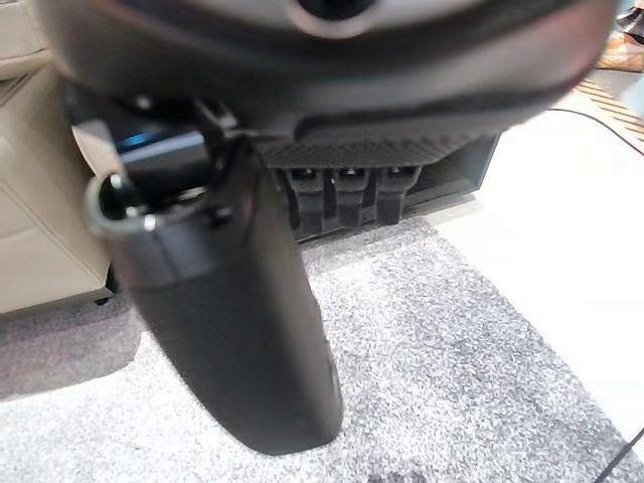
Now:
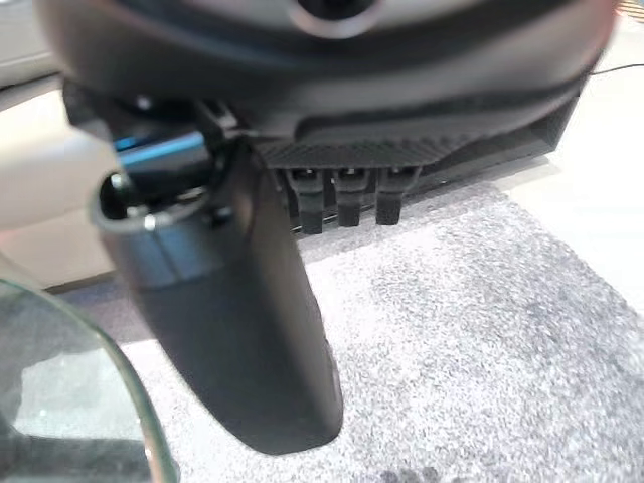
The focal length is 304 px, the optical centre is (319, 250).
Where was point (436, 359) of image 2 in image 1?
[367, 404]
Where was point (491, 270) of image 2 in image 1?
[422, 306]
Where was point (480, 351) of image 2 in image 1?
[410, 393]
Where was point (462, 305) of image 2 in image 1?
[394, 343]
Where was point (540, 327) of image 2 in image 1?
[466, 366]
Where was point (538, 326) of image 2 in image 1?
[464, 365]
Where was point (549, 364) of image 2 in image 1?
[474, 405]
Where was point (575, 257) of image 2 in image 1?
[496, 292]
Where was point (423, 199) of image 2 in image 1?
[360, 232]
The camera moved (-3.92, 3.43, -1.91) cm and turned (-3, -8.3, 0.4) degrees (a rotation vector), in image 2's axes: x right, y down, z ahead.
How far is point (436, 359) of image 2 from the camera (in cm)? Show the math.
Match in image 1: (367, 404)
Lens distortion: small
Corrected for the turn = (367, 404) rotated by (3, 8.3, -0.4) degrees = (413, 389)
Shift in y = 389 - 359 = 30 px
Pixels from centre = 389 - 250 = 139 px
Depth = (focal length * move down - pixels from centre * move ahead) / shift = (304 * 3.43 - 139 * (-1.91)) / 30 = (1042.72 - (-265.49)) / 30 = 1308.21 / 30 = 43.6 cm
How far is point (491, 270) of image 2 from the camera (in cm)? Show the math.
Match in image 1: (422, 306)
Lens distortion: small
Corrected for the turn = (422, 306) rotated by (3, 8.3, -0.4) degrees = (473, 292)
Shift in y = 292 - 270 = 22 px
Pixels from centre = 292 - 250 = 42 px
Depth = (focal length * move down - pixels from centre * move ahead) / shift = (304 * 3.43 - 42 * (-1.91)) / 22 = (1042.72 - (-80.22)) / 22 = 1122.94 / 22 = 51.0 cm
